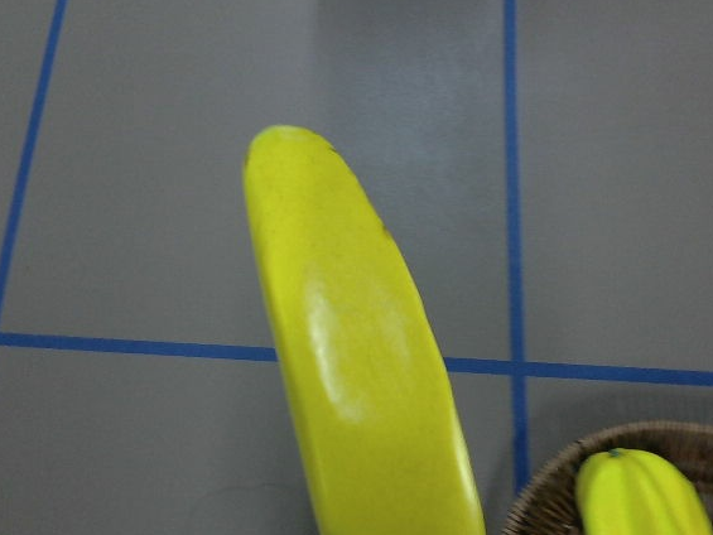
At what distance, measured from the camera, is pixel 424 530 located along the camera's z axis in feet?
0.435

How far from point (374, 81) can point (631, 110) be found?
203mm

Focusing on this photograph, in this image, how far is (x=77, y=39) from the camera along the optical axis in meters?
0.521

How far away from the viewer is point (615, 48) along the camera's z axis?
46.6 cm

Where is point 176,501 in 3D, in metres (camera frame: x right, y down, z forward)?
(-0.129, 0.167, 0.414)

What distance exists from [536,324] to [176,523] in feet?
0.962

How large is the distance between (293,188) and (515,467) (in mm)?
310

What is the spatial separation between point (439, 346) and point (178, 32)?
0.353m

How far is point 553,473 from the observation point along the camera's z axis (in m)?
0.367

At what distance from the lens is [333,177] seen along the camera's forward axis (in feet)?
0.542

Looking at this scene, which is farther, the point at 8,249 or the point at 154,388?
the point at 8,249

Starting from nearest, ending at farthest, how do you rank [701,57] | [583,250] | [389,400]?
[389,400] < [583,250] < [701,57]

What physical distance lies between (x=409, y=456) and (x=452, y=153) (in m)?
0.357

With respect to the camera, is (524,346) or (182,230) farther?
(182,230)

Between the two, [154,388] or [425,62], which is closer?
[154,388]

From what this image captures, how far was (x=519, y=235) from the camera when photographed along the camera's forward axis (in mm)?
437

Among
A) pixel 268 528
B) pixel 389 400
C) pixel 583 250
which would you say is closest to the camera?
pixel 389 400

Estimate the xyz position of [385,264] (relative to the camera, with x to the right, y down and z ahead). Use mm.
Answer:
(8, -1, 151)

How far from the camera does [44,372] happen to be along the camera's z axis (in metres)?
0.447

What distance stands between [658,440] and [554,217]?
0.555 ft

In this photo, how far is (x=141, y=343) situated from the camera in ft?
1.462

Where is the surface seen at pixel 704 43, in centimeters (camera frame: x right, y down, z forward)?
(27.5, -17.7, 46.0)

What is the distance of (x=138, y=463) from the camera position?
42.3 centimetres
